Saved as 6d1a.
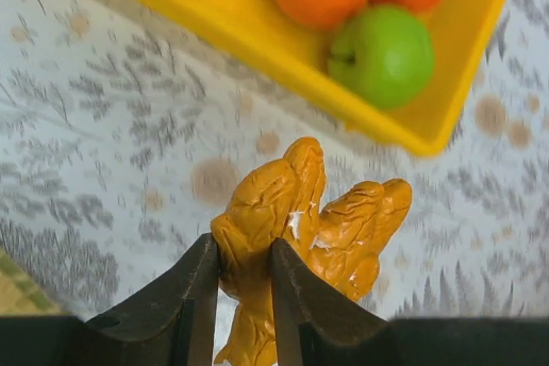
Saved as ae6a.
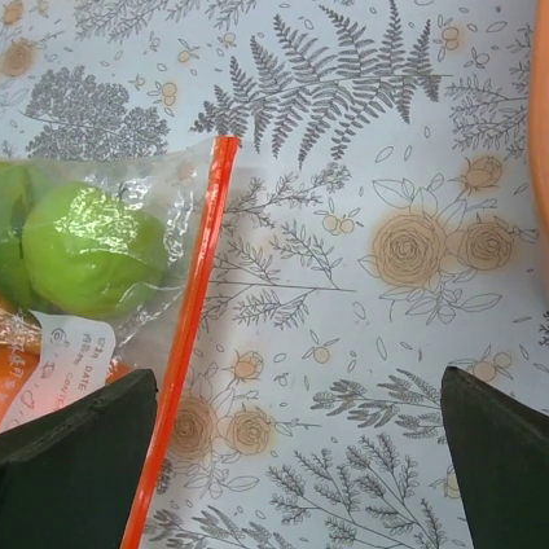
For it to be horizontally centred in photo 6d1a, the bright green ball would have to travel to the left.
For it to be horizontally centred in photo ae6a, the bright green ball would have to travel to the right.
